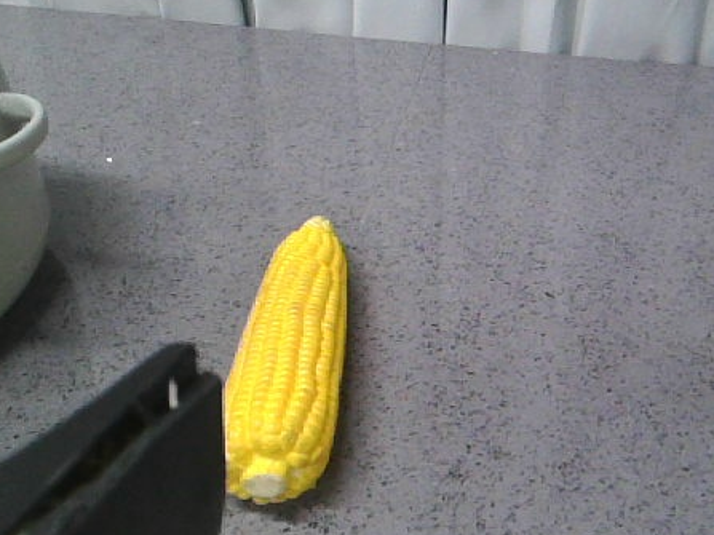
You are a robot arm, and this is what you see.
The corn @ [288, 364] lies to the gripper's left.
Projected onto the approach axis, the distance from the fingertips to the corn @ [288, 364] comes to 0.190 metres.
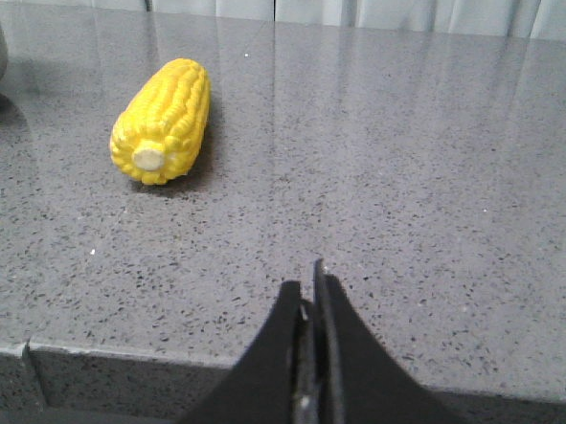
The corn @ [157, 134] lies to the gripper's left.
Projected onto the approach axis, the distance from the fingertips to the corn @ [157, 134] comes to 0.161 metres.
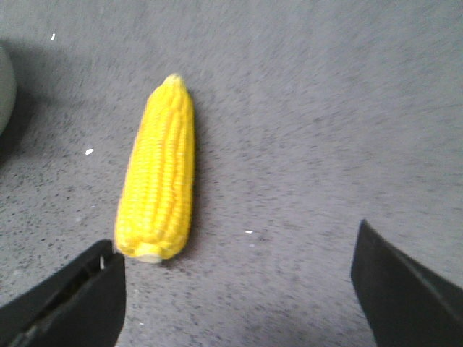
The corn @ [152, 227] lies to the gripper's left.
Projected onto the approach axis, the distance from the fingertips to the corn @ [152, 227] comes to 0.102 metres.
